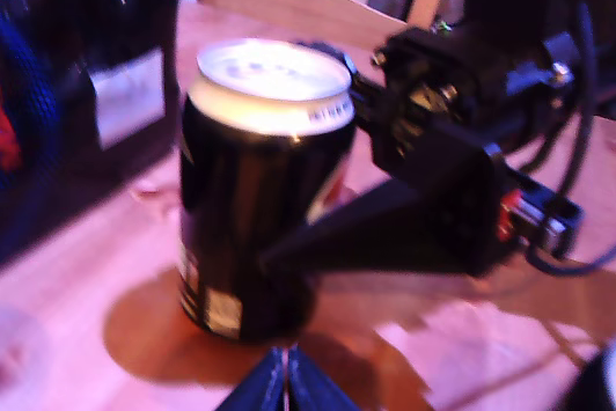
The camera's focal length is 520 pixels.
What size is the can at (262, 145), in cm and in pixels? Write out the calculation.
Actual size ≈ 12.1 cm
Edges: (220, 333), (286, 43)
Size in pixels = √((286 - 220)² + (333 - 43)²) = 297 px
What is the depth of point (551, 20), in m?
0.209
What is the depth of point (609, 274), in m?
0.327
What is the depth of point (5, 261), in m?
0.240
